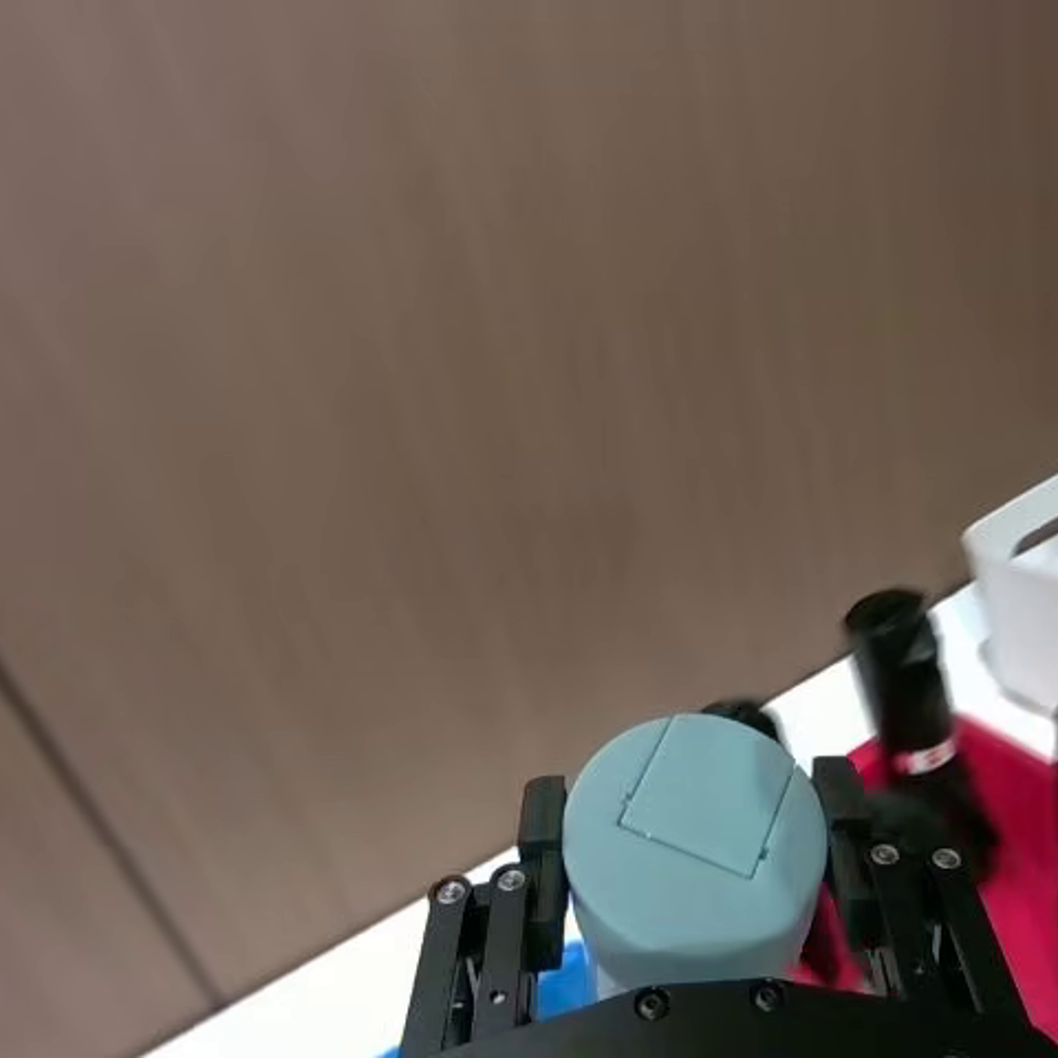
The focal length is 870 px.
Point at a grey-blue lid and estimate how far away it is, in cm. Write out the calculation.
Pixel: (693, 821)
Opposite edges: (565, 859), (826, 836)
Span in pixels = sqrt((826 - 565)**2 + (859 - 836)**2) = 262 px
Real span ~ 4.9 cm
Distance from the camera = focal length * real span / span in pixels = 870 * 4.9 / 262 = 16.3 cm
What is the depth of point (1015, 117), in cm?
62.0
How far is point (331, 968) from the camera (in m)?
0.50
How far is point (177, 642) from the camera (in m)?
0.43
